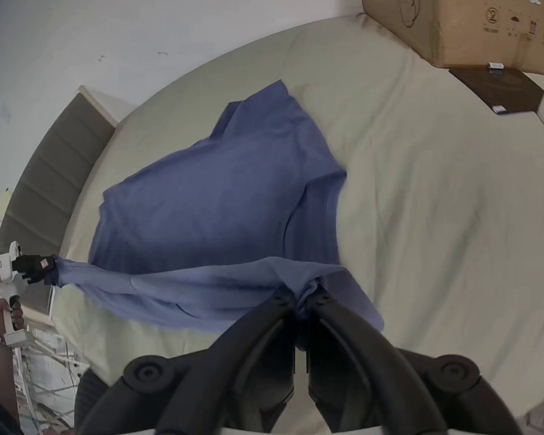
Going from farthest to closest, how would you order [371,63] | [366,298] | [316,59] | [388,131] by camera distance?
[316,59], [371,63], [388,131], [366,298]

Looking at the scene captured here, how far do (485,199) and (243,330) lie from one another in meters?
0.29

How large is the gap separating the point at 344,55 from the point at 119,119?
1.38m

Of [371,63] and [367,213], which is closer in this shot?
[367,213]

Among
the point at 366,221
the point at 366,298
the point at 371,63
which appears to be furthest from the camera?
the point at 371,63

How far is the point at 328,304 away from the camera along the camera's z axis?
0.09m

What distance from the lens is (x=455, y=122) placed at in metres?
0.22

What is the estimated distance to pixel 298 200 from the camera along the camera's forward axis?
27.0 cm

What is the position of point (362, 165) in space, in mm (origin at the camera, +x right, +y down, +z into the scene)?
(119, -67, 256)

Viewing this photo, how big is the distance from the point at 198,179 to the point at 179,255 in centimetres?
13.6

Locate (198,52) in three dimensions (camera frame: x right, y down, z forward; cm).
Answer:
(-37.7, -75.8, 76.6)

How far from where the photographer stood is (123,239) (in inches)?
15.65

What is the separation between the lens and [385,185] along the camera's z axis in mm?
233

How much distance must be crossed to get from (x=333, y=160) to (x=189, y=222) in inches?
9.52

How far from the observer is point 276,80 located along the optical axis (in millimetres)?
440

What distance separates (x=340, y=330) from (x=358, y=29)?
2.610ft

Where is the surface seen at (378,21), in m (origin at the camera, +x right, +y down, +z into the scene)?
(0.349, -0.678, 0.456)

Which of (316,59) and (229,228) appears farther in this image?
(316,59)

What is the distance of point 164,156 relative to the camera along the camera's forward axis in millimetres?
482

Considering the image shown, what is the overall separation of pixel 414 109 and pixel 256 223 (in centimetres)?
30.7

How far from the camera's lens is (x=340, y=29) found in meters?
0.50

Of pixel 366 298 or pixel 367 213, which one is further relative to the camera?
pixel 367 213

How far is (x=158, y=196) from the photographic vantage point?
0.40 m
